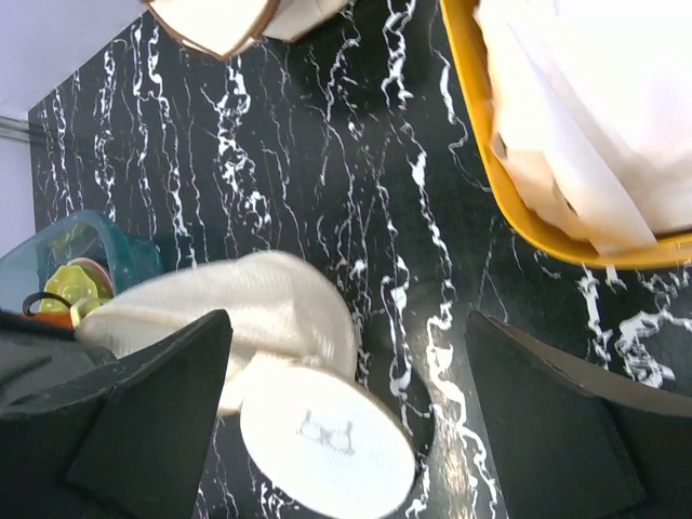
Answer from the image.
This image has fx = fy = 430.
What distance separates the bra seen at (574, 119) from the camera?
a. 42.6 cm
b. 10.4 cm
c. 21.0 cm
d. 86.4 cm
c.
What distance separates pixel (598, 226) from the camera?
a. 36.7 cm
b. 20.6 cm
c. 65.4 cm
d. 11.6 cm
b.
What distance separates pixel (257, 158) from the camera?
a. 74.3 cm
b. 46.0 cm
b.
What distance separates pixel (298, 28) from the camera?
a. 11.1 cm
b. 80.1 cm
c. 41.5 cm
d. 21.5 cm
c.
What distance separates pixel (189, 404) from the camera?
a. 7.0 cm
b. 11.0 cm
b.
